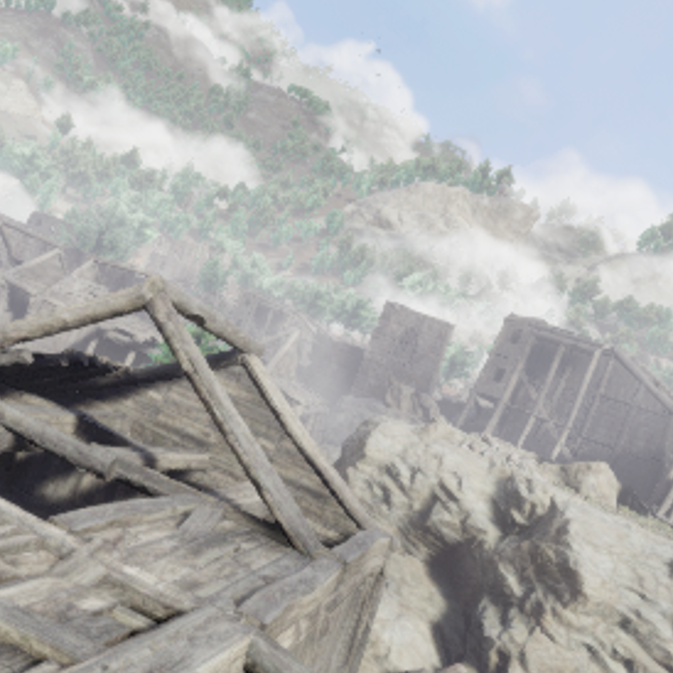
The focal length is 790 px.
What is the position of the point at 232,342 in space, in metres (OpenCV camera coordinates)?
(-2.31, 0.22, 16.91)

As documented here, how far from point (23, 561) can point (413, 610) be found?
714 inches

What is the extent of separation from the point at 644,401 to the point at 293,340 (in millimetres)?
22331

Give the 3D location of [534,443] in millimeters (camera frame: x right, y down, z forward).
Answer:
(12929, 7437, 53232)

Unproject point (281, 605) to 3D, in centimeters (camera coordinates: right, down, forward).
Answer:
(-67, 319, 892)

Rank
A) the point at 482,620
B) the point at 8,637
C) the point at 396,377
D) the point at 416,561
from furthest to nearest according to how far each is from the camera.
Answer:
the point at 396,377 → the point at 416,561 → the point at 482,620 → the point at 8,637

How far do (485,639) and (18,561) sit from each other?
56.0 feet

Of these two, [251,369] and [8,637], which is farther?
[251,369]

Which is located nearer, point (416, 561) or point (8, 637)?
point (8, 637)

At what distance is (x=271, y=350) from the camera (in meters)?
56.9

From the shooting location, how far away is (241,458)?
41.6 ft

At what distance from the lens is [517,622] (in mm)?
21879

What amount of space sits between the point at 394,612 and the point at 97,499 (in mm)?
9839

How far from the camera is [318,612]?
1097cm

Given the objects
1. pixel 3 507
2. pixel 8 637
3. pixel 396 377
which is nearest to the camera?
pixel 8 637

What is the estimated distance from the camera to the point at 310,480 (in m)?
17.2

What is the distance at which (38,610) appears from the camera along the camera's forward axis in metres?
6.69

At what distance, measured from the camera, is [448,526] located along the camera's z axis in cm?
2535

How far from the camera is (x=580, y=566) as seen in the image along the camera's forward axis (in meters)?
21.9

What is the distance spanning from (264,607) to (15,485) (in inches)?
495

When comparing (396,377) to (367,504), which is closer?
(367,504)

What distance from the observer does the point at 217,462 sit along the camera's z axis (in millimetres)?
17476

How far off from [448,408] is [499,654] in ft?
142
